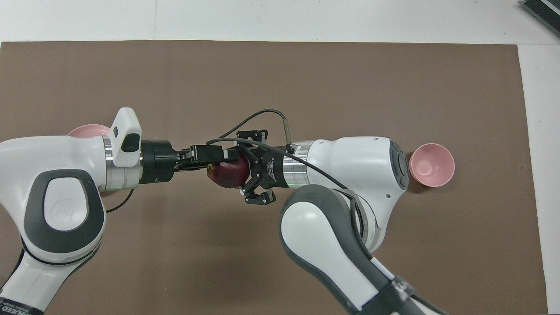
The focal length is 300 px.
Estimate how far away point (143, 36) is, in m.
0.929
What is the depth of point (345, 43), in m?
0.933
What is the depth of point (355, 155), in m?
0.419
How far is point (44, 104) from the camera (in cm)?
89.4
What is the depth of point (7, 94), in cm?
89.6
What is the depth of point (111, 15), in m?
0.939
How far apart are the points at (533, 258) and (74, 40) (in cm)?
150.7
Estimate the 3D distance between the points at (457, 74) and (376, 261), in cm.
83.0
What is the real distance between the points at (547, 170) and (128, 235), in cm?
122.5
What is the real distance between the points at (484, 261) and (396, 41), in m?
0.697
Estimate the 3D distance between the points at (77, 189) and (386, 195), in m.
0.414
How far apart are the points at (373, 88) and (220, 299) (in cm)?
75.8
